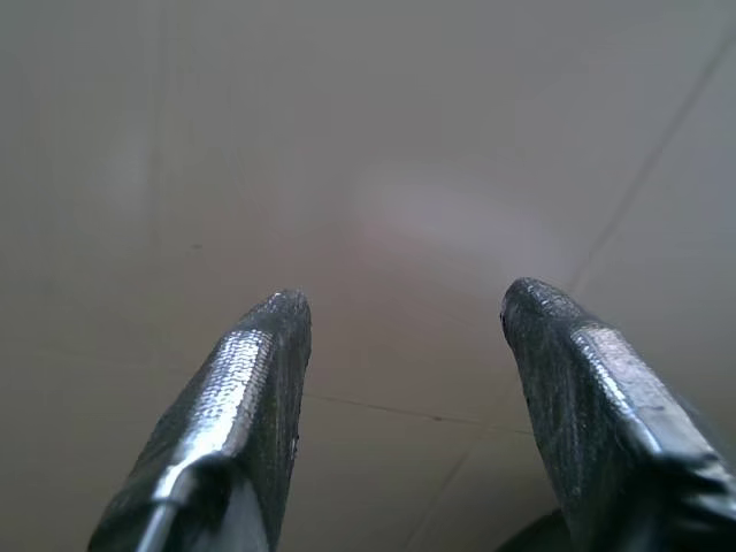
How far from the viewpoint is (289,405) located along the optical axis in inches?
3.15

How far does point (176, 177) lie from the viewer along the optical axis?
17.6 cm

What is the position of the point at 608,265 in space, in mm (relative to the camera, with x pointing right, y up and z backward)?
(108, 2, -209)

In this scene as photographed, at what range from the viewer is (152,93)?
0.522 feet

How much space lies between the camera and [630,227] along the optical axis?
0.198m

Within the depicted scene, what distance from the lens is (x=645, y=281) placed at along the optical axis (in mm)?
214

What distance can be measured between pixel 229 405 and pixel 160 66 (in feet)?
0.449

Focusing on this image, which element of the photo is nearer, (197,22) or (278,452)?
(278,452)

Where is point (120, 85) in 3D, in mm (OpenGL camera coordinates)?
(-84, 62, -157)

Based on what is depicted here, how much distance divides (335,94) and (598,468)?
14.1 cm

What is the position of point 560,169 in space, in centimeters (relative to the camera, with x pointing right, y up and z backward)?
(7.6, 3.9, -18.3)

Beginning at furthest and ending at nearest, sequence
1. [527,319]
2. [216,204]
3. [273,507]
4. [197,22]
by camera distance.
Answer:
1. [216,204]
2. [197,22]
3. [527,319]
4. [273,507]

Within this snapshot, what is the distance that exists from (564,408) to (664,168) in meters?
0.154

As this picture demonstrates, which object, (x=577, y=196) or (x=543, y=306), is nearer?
(x=543, y=306)

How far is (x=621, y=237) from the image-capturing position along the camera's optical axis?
0.201 m

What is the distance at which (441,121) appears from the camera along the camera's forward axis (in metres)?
0.171

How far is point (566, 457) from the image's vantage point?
0.236 ft

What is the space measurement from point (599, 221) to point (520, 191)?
0.039 meters

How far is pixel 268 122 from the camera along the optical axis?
0.167 metres

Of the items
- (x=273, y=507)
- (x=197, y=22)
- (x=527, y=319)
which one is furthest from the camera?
(x=197, y=22)

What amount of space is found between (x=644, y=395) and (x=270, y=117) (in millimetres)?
146

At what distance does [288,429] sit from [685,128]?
0.183 meters

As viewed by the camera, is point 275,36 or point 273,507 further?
point 275,36
